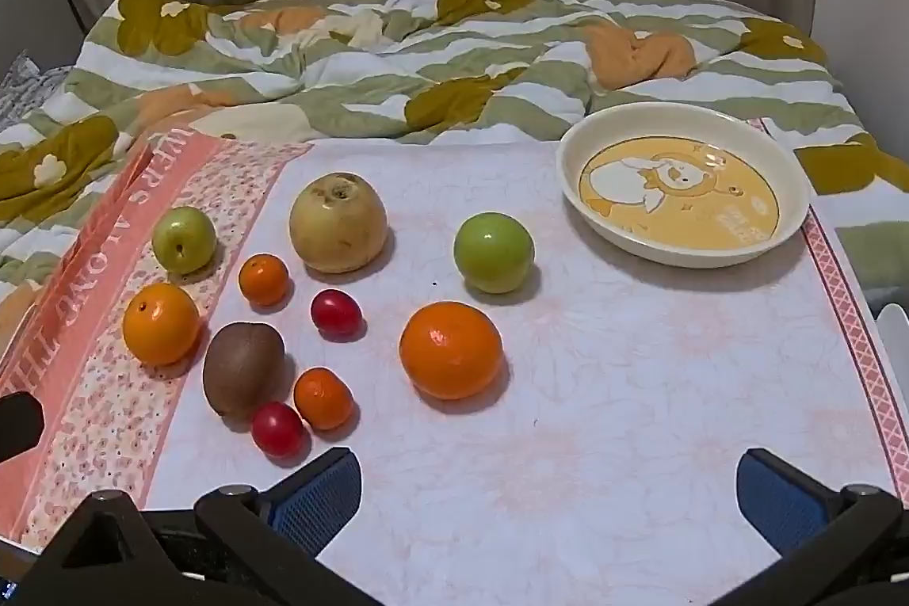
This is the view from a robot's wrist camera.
Query: Taking horizontal pixel position as a number rising toward the right, does the green apple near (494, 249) score higher than the large yellow fruit near (339, 214)?
(A) no (B) yes
Result: B
Query: Knock the green apple into the large yellow fruit near (339, 214): which way does the large yellow fruit near (339, 214) go on camera, left or right?
(A) right (B) left
Result: B
Query: For someone behind the camera facing the same way, is the plate near (683, 185) on their left-hand side?
(A) no (B) yes
Result: A
